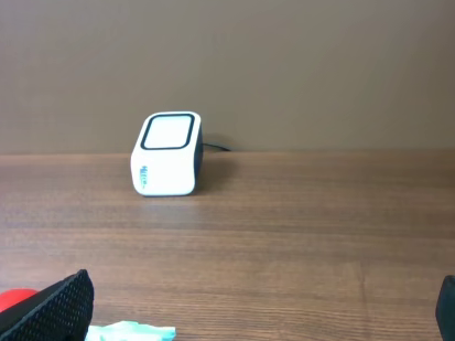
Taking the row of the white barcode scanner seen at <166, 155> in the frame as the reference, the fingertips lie below it.
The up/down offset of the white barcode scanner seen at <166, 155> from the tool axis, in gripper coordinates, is 126 mm down.
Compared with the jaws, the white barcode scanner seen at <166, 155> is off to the left.
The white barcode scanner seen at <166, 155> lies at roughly 493 mm from the camera.
